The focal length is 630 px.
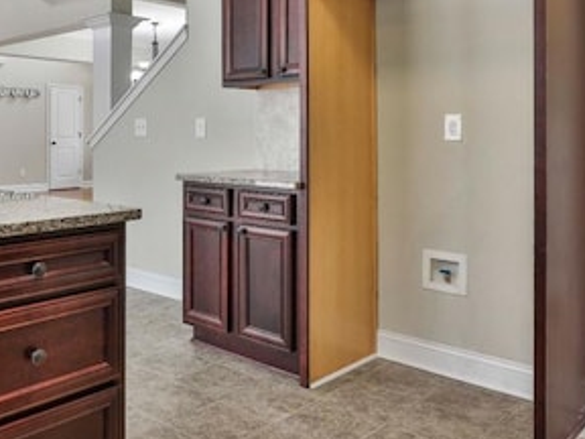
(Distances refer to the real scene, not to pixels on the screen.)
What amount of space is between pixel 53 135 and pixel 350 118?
9.50 meters

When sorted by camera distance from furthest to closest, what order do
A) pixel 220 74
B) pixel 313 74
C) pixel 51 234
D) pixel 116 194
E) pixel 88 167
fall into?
pixel 88 167
pixel 116 194
pixel 220 74
pixel 313 74
pixel 51 234

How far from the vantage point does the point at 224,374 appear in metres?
3.03

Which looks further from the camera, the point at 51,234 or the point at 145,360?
the point at 145,360

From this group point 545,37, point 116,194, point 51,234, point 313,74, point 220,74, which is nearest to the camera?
point 51,234

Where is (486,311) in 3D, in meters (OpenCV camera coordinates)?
(0.83, 0.39, 3.04)

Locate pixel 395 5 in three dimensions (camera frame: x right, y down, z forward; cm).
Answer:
(49, -105, 308)

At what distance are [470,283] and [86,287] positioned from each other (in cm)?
191

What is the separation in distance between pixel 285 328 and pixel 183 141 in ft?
5.56

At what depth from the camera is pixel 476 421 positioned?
2.69 m

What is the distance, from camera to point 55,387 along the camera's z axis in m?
1.67

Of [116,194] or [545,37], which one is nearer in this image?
[545,37]

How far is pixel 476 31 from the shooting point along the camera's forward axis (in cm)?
288

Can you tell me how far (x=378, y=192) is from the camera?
3259 millimetres

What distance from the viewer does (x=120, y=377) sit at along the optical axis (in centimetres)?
185

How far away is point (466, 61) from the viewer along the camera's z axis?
115 inches

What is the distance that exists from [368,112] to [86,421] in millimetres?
2012

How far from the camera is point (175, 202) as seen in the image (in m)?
4.27

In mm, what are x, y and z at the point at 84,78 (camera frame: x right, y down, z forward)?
(-4126, -2786, 11775)

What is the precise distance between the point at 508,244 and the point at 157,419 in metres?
1.66

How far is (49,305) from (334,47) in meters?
1.80

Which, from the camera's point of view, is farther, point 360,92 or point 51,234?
point 360,92

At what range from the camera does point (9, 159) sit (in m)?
10.5
